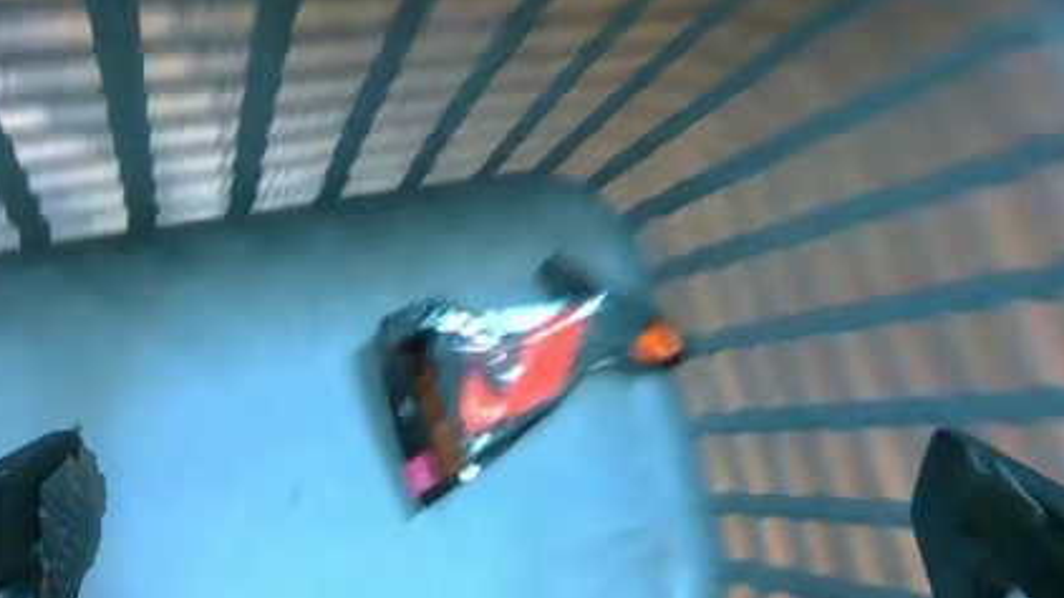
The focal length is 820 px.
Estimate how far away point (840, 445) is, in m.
0.308
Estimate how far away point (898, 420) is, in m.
0.284
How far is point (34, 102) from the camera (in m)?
0.203
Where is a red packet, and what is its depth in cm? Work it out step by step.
Location: (505, 379)
Opposite edges: (391, 420), (612, 293)
Apparent span = sqrt((612 - 391)^2 + (420 - 293)^2) = 255 px
Physical span ≈ 11.6 cm
Depth = focal length * physical span / apparent span = 820 * 11.6 / 255 = 37.3 cm
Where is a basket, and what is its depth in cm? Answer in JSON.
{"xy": [886, 109], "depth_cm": 27.0}
